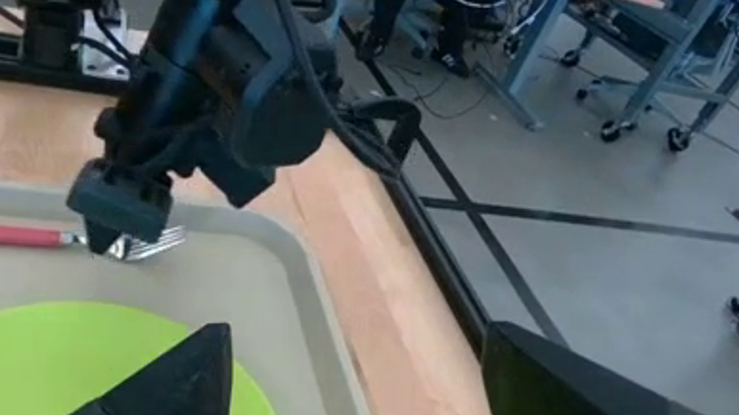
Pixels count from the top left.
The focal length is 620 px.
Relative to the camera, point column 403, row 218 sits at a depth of 0.65 m.
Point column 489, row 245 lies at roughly 2.32 m from the camera.
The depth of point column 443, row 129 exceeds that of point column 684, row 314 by 0.60 m.
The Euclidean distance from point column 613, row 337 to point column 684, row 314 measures 0.44 m.
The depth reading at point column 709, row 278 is 2.70 m.
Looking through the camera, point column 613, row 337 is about 2.13 m away.
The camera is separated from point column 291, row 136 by 0.32 m.
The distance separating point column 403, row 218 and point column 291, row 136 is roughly 0.35 m.
